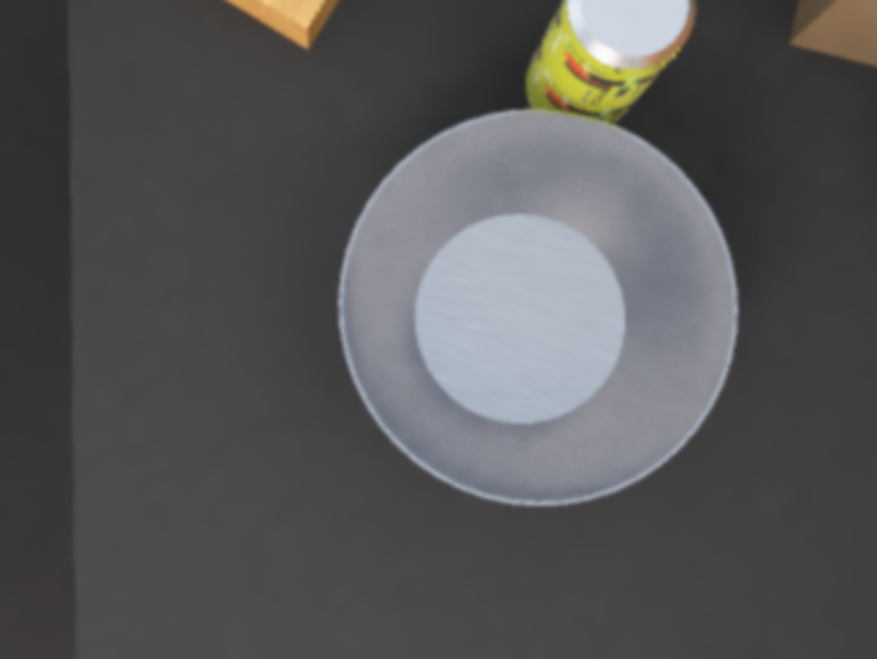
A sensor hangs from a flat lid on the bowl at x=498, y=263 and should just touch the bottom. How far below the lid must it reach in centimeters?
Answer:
6 cm.
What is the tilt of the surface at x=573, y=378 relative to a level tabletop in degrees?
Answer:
0°.
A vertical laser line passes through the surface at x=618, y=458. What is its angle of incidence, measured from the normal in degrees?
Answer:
61°.
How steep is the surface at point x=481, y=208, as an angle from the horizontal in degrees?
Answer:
48°.
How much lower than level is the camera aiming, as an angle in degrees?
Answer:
83°.
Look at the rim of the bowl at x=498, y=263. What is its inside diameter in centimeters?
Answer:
18 cm.
